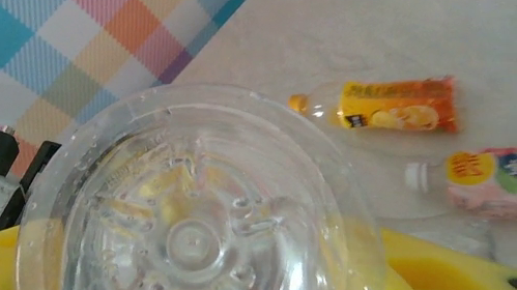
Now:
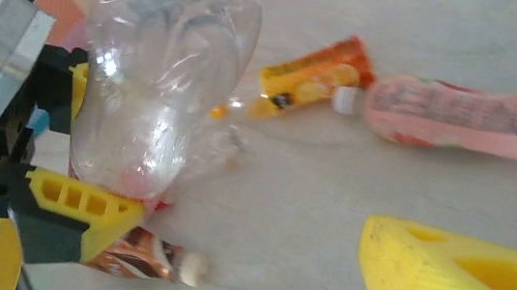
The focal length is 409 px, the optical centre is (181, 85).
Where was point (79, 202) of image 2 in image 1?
hidden
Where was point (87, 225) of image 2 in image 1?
hidden
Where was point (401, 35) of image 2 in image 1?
[487, 45]
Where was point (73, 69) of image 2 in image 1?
moved
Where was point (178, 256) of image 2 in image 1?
hidden
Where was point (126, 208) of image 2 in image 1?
hidden
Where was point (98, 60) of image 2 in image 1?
moved
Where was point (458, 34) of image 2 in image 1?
out of view
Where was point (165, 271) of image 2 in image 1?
hidden
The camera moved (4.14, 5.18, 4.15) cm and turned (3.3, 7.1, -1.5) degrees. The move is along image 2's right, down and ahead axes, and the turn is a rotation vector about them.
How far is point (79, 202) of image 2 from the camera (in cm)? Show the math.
Match in image 1: hidden, so can't triangulate
Estimated depth ≈ 20.1 cm
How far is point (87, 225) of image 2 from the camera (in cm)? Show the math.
Match in image 1: hidden, so can't triangulate
Estimated depth ≈ 19.4 cm
